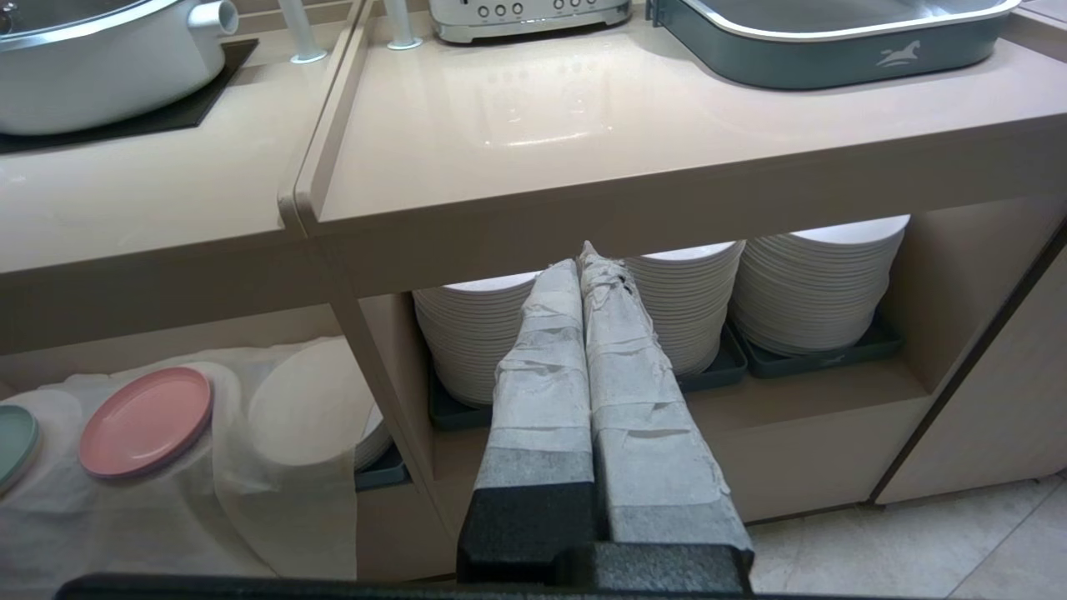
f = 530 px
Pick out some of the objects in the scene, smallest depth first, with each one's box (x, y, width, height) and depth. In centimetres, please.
- white cooking pot: [0, 0, 238, 135]; 61.4 cm
- black mat: [0, 39, 258, 115]; 68.8 cm
- white plate stack: [413, 272, 126, 136]; 75.0 cm
- white plate stack: [626, 241, 119, 136]; 75.7 cm
- white cloth: [0, 340, 356, 260]; 78.7 cm
- dark green tray: [354, 444, 56, 48]; 79.6 cm
- white plate stack: [732, 215, 177, 141]; 80.0 cm
- white plate stack: [353, 404, 40, 68]; 80.2 cm
- green plate: [0, 405, 41, 89]; 82.1 cm
- pink plate: [79, 368, 133, 110]; 83.3 cm
- dark green tray: [728, 313, 176, 65]; 88.2 cm

